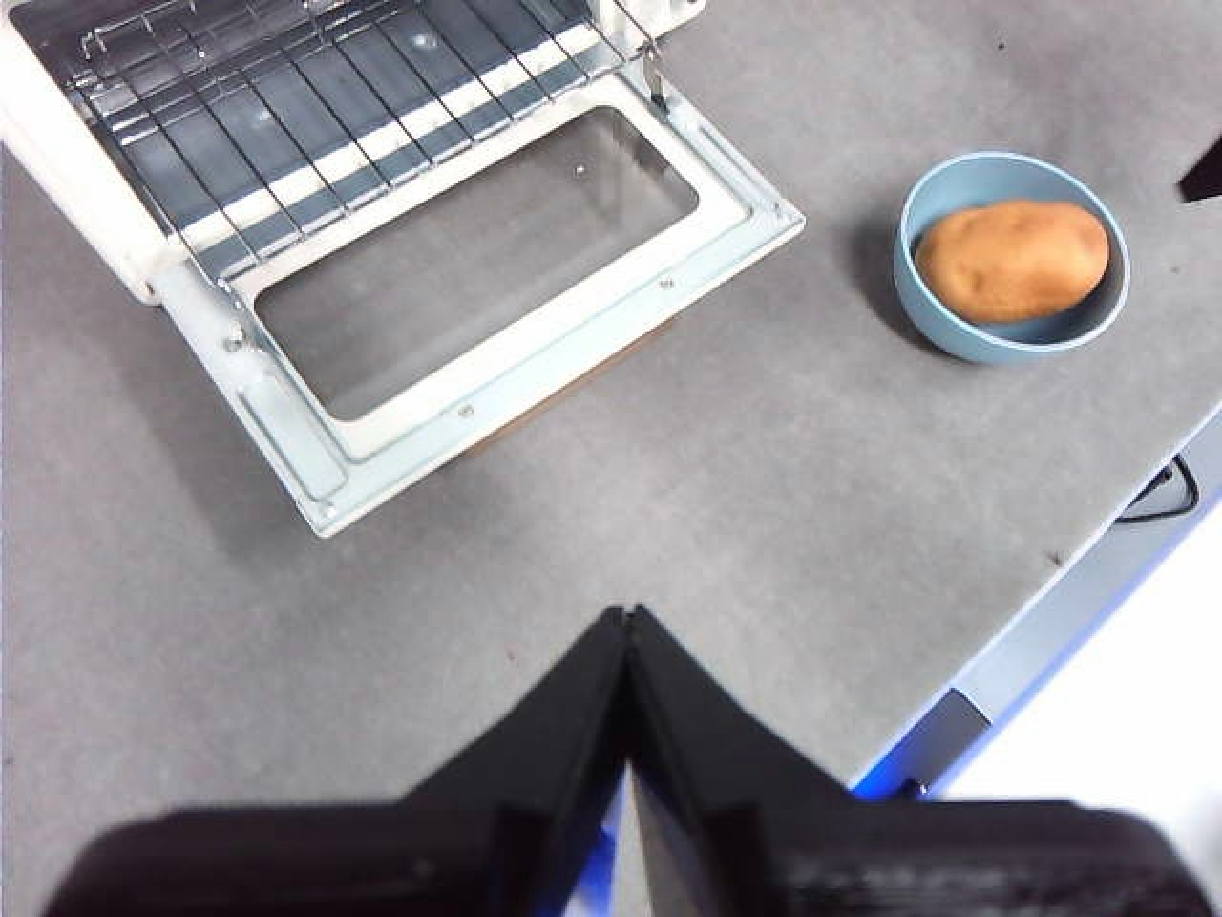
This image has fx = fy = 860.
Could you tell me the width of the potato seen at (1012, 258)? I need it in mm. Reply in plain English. The potato seen at (1012, 258) is roughly 63 millimeters across.
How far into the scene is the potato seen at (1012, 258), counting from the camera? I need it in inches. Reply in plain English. The z-distance from the camera to the potato seen at (1012, 258) is 18 inches.
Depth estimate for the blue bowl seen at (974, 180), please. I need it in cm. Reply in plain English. The z-distance from the camera to the blue bowl seen at (974, 180) is 49 centimeters.
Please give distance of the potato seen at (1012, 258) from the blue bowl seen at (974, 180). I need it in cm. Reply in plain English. The distance of the potato seen at (1012, 258) from the blue bowl seen at (974, 180) is about 6 centimeters.
